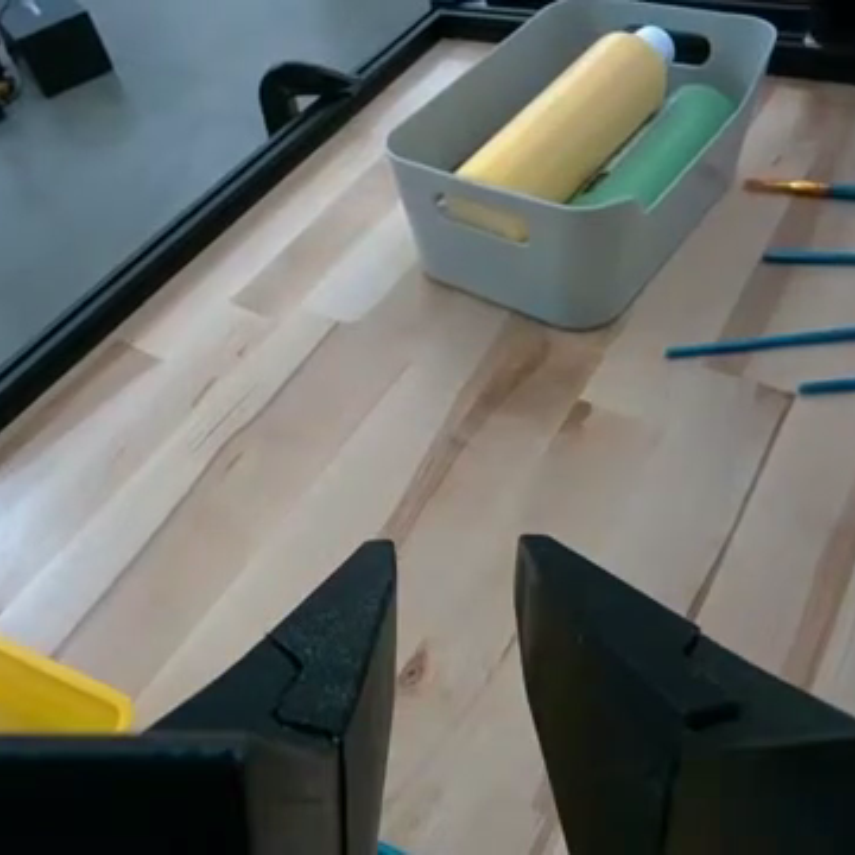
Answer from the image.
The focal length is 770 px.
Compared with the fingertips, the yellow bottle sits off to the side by 6.9 cm right.
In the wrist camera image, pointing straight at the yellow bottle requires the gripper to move up.
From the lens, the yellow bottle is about 38.2 cm away.
